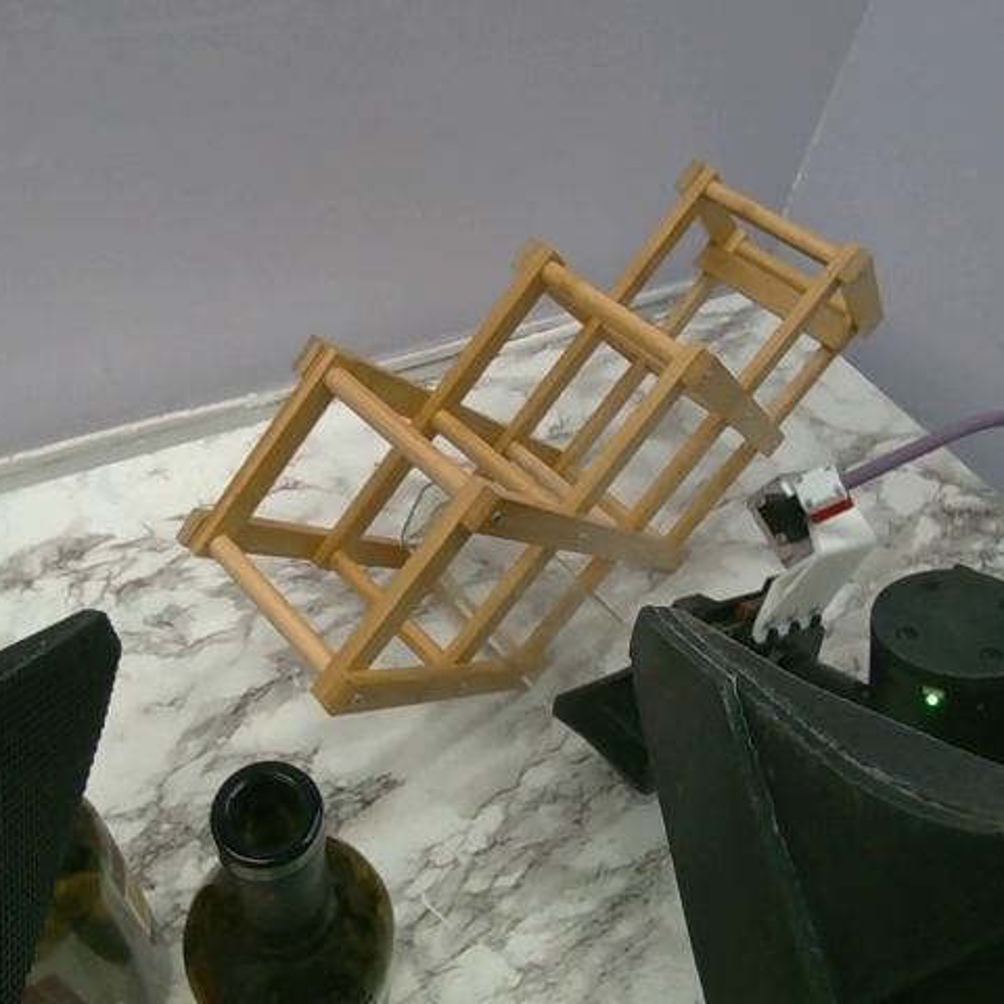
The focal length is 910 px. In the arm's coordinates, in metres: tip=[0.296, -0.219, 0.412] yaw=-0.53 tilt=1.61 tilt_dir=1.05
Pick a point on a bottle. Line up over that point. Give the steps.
Bottle: at (287, 919)
Spot straight below the gripper: (345, 977)
Offset right in the image ≈ -0.018 m
Offset up in the image ≈ 0.006 m
Image right, in the arm's axes = (cos(yaw), sin(yaw)) = (cos(-0.53), sin(-0.53)) = (0.863, -0.506)
Image up, in the arm's axes = (-sin(yaw), cos(yaw)) = (0.506, 0.863)
Move = offset right * image right + offset up * image up = -0.018 * (0.863, -0.506) + 0.006 * (0.506, 0.863) = (-0.012, 0.014) m
New position = tip + move = (0.296, -0.219) + (-0.012, 0.014) = (0.284, -0.205) m
Distance to move = sqrt((-0.012)^2 + 0.014^2) = 0.018 m
Lined up to begin with (within 0.02 m)? 0.018 < 0.02, so yes
